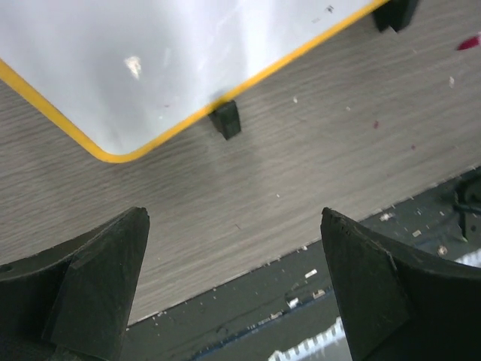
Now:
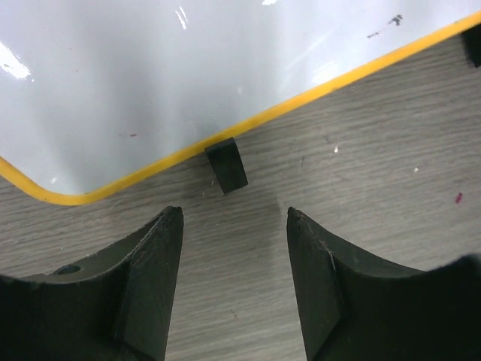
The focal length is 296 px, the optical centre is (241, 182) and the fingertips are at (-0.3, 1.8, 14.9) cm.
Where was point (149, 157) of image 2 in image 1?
[173, 122]
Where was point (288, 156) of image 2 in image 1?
[264, 108]
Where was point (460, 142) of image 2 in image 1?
[374, 86]
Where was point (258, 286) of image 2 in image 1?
[252, 204]
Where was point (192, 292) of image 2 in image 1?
[207, 216]
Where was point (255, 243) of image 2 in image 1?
[247, 174]
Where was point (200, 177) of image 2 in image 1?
[204, 131]
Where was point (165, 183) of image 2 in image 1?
[180, 139]
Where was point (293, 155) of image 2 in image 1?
[267, 107]
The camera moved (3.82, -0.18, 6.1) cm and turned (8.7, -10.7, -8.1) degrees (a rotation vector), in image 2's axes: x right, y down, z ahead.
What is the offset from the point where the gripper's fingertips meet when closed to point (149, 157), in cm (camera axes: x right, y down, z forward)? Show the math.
In image 1: (173, 122)
Lens distortion: small
Corrected for the turn = (173, 122) rotated by (-8.7, 10.7, 8.1) degrees = (236, 164)
Shift in x = 236 - 149 = 87 px
Pixels from centre = 236 - 241 = -5 px
Depth = (focal length * move right - pixels from centre * move ahead) / shift = (296 * 3.82 - (-5) * 6.1) / 87 = (1130.72 - (-30.5)) / 87 = 1161.22 / 87 = 13.3 cm
Right of the camera = (x - centre x) * depth / focal length = (149 - 241) * 13.3 / 296 = -4.1 cm
Down from the camera = (y - centre y) * depth / focal length = (157 - 182) * 13.3 / 296 = -1.1 cm
From the fingertips = (right, down, depth) - fingertips = (-4.1, -1.1, 13.3) - (-0.3, 1.8, 14.9) = (-3.8, -2.9, -1.6) cm
Between the fingers? no
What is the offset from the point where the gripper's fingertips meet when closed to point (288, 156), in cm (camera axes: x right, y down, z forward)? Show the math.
In image 1: (264, 108)
Lens distortion: small
Corrected for the turn = (264, 108) rotated by (-8.7, 10.7, 8.1) degrees = (327, 161)
Shift in x = 327 - 288 = 39 px
Pixels from centre = 327 - 241 = 86 px
Depth = (focal length * move right - pixels from centre * move ahead) / shift = (296 * 3.82 - 86 * 6.1) / 39 = (1130.72 - 524.6) / 39 = 606.12 / 39 = 15.5 cm
Right of the camera = (x - centre x) * depth / focal length = (288 - 241) * 15.5 / 296 = 2.5 cm
Down from the camera = (y - centre y) * depth / focal length = (156 - 182) * 15.5 / 296 = -1.4 cm
From the fingertips = (right, down, depth) - fingertips = (2.5, -1.4, 15.5) - (-0.3, 1.8, 14.9) = (2.8, -3.2, 0.6) cm
Between the fingers? no
